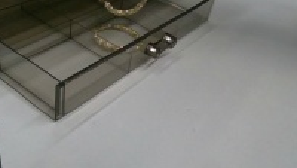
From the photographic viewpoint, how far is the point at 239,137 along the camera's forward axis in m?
0.228

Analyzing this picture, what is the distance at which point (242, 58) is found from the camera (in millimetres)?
313

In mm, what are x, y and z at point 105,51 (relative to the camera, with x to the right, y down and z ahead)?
(-37, -28, 285)

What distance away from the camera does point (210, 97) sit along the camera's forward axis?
0.258m

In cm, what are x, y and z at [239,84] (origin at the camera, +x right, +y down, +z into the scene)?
(7.7, 0.1, 28.0)

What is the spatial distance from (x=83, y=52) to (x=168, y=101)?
8.7 cm

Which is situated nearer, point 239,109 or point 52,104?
point 52,104

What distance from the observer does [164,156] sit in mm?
202

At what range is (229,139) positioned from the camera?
225 millimetres

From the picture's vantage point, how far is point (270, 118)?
0.251 meters

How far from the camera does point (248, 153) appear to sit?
21.7 centimetres

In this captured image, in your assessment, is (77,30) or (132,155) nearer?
(132,155)

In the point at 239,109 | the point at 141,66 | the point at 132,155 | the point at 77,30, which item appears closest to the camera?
the point at 132,155

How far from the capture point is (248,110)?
253mm

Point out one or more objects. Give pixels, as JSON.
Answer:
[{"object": "smoky transparent plastic drawer", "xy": [128, 67]}]

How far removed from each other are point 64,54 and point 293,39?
0.246 metres

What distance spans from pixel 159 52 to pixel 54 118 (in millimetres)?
106

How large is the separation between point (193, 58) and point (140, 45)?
6.3 centimetres
